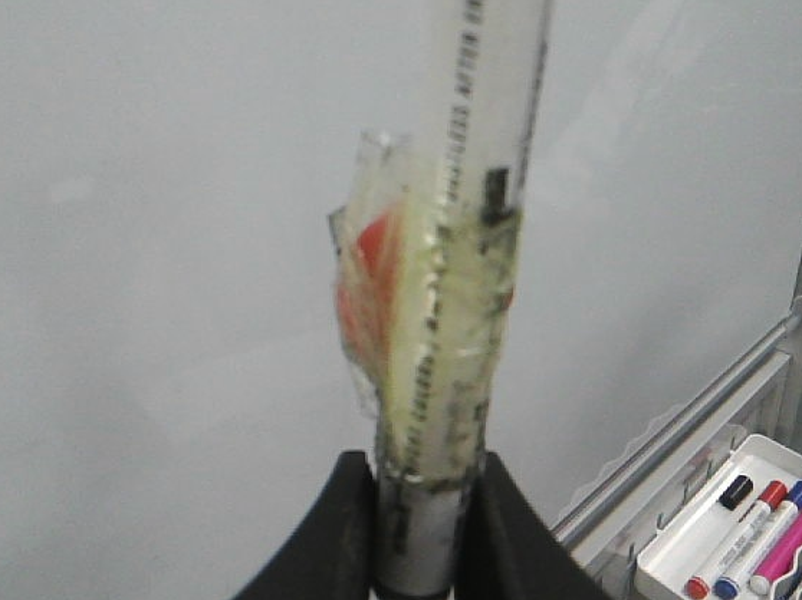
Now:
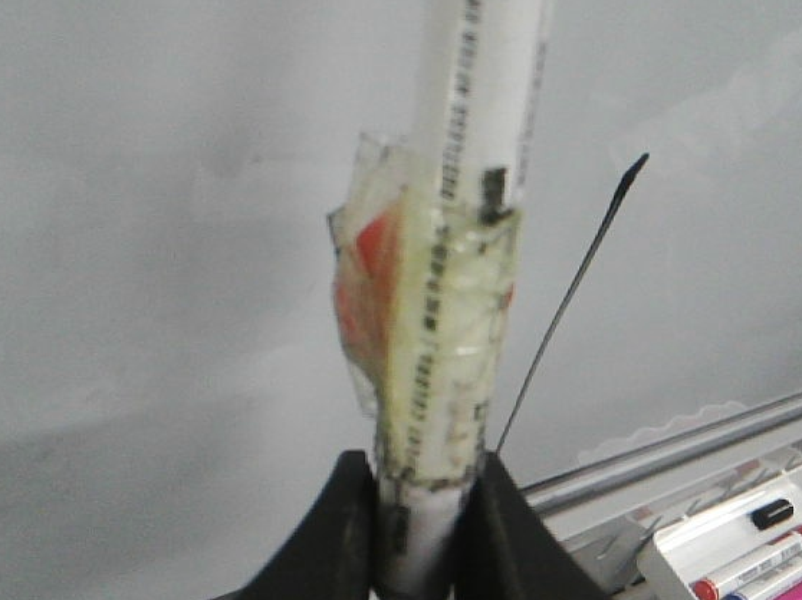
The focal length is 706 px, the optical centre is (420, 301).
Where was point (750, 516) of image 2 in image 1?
[719, 501]
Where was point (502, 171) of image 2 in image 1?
moved
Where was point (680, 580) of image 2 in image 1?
[671, 589]
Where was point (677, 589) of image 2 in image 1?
[674, 598]
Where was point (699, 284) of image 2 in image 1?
[523, 412]
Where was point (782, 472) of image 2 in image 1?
[731, 453]
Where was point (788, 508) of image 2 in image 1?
[746, 483]
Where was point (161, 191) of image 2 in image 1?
[113, 599]
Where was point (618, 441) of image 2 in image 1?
hidden
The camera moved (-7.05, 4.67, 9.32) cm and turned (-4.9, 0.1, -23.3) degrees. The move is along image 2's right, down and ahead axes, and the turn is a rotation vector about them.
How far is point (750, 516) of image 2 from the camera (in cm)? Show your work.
Match in image 1: (719, 501)
Lens distortion: small
Without the rotation = (719, 501) rotated by (4.9, -0.1, 23.3) degrees = (621, 537)
Shift in x = 621 − 750 = -129 px
Pixels from centre = 621 − 420 = 201 px
Depth = (focal length × move right − pixels from centre × move ahead) ÷ shift = (706 × (-7.05) − 201 × 9.32) ÷ (-129) = (-4977.3 − 1873.32) ÷ (-129) = -6850.62 ÷ (-129) = 53.1 cm
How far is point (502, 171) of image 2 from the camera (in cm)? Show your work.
Match in image 1: it moved, so can't triangulate
Depth by eye ≈ 8.3 cm
